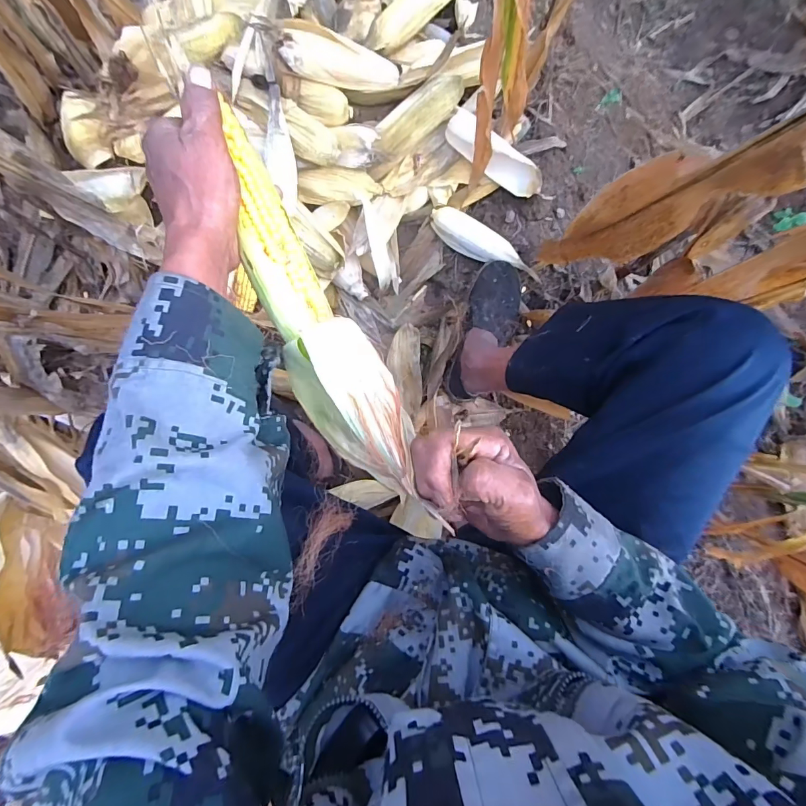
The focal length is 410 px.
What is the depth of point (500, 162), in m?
0.750
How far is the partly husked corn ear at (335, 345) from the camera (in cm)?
34.6
